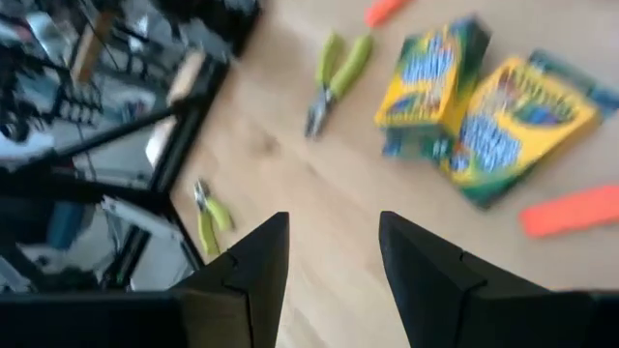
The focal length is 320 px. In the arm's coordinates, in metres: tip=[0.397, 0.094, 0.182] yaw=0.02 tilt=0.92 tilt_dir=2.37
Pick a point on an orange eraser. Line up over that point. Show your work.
Orange eraser: at (585, 209)
Spot straight below the gripper: (487, 239)
Error right in the picture ≈ 0.062 m
Error up in the picture ≈ 0.019 m
Picture right, in the arm's axes = (cos(yaw), sin(yaw)) = (cos(0.02), sin(0.02)) = (1.000, 0.020)
Picture up, in the arm's axes = (-sin(yaw), cos(yaw)) = (-0.020, 1.000)
Move = error right × picture right + error up × picture up = 0.062 × (1.000, 0.020) + 0.019 × (-0.020, 1.000) = (0.062, 0.020) m
Target = tip + move = (0.397, 0.094) + (0.062, 0.020) = (0.459, 0.114) m
Length of the move = √(0.062² + 0.020²) = 0.065 m
Lined up before moving (within 0.02 m)? 0.065 ≥ 0.02, so no
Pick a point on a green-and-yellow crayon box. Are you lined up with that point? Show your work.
Green-and-yellow crayon box: at (529, 114)
Spot straight below the gripper: (487, 239)
Error right in the picture ≈ 0.043 m
Error up in the picture ≈ 0.087 m
Picture right, in the arm's axes = (cos(yaw), sin(yaw)) = (cos(0.02), sin(0.02)) = (1.000, 0.020)
Picture up, in the arm's axes = (-sin(yaw), cos(yaw)) = (-0.020, 1.000)
Move = error right × picture right + error up × picture up = 0.043 × (1.000, 0.020) + 0.087 × (-0.020, 1.000) = (0.041, 0.088) m
Target = tip + move = (0.397, 0.094) + (0.041, 0.088) = (0.438, 0.182) m
Length of the move = √(0.041² + 0.088²) = 0.097 m
Lined up (within 0.02 m)? 0.097 ≥ 0.02, so no
